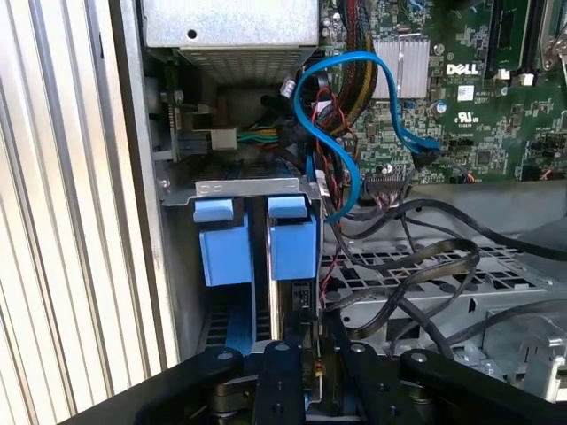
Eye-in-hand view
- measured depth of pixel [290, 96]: 0.20 m
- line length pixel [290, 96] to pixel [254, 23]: 0.08 m
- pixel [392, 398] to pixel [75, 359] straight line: 0.35 m
